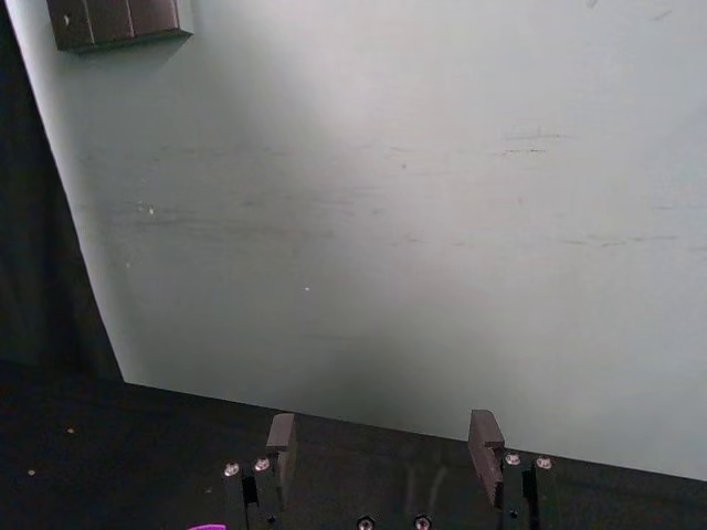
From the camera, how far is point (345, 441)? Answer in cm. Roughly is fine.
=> 43 cm
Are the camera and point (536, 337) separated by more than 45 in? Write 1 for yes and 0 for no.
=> 0
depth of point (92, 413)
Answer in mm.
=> 486 mm
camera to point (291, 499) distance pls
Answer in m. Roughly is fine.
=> 0.36 m
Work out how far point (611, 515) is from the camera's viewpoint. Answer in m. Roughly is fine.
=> 0.33 m
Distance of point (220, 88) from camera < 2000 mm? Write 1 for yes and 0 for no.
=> 1
